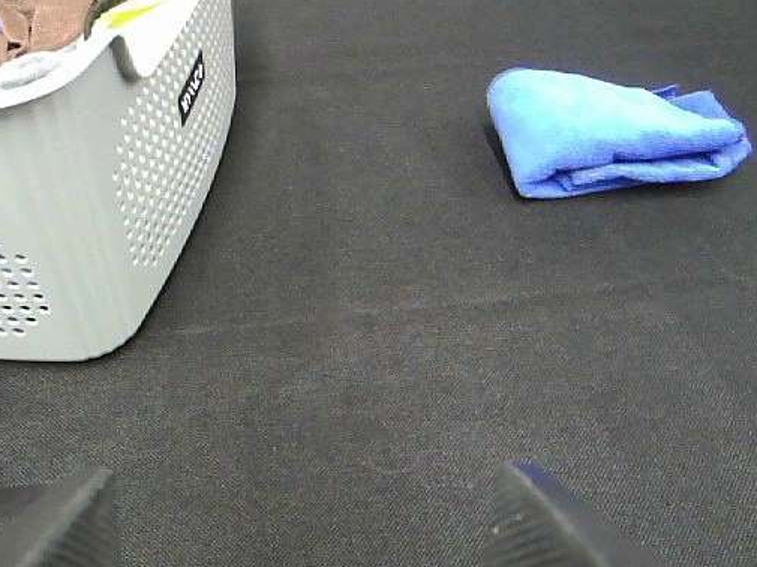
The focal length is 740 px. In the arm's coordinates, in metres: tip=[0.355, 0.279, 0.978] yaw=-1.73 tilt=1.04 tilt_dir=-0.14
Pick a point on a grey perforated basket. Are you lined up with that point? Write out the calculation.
Grey perforated basket: at (50, 222)
Spot straight below the gripper: below the image
Error right in the image ≈ -0.122 m
Error up in the image ≈ 0.212 m
Image right, in the arm's axes = (cos(yaw), sin(yaw)) = (cos(-1.73), sin(-1.73)) = (-0.159, -0.987)
Image up, in the arm's axes = (-sin(yaw), cos(yaw)) = (0.987, -0.159)
Move = error right × image right + error up × image up = -0.122 × (-0.159, -0.987) + 0.212 × (0.987, -0.159) = (0.229, 0.087) m
Target = tip + move = (0.355, 0.279) + (0.229, 0.087) = (0.584, 0.366) m
Length of the move = √(0.229² + 0.087²) = 0.245 m
Lined up (within 0.02 m)? 0.245 ≥ 0.02, so no
